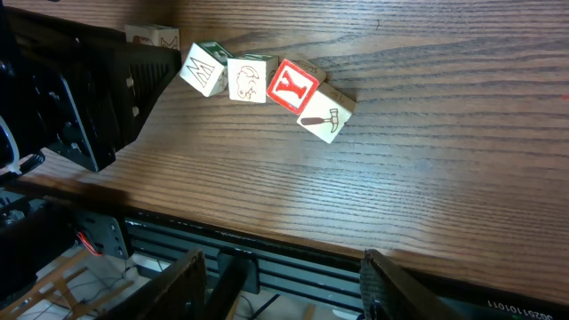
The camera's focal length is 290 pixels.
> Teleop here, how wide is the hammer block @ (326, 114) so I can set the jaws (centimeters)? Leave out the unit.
2.9
